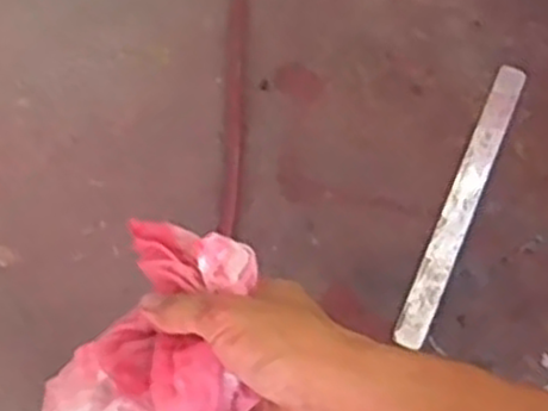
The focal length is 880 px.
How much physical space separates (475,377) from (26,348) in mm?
457

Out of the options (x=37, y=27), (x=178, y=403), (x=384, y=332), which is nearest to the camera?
(x=178, y=403)

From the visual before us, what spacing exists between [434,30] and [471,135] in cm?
11.2

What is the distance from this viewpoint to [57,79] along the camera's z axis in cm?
85.0

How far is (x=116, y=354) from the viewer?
510mm

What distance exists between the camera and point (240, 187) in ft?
2.60

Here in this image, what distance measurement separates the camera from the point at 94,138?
0.82 m

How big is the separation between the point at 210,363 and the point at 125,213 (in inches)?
13.51

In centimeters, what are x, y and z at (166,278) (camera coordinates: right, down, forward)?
(-6.2, 4.2, 50.9)

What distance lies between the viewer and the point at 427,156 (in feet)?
2.65

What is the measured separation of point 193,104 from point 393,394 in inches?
19.11

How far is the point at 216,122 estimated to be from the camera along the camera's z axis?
2.722 feet

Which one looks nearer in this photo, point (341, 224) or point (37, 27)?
point (341, 224)

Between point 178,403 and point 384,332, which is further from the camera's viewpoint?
point 384,332

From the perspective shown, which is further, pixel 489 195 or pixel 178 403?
pixel 489 195

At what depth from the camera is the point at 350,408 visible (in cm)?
41.5

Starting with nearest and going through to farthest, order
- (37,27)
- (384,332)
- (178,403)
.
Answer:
(178,403) < (384,332) < (37,27)

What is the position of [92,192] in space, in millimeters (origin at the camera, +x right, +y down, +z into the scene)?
(-165, -12, 799)

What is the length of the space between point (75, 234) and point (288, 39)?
276 mm

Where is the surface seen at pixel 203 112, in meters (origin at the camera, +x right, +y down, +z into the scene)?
(-0.067, -0.087, 0.834)

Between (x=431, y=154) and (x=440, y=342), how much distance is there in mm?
173

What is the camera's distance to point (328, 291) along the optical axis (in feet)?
2.50

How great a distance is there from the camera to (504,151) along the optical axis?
2.666 ft
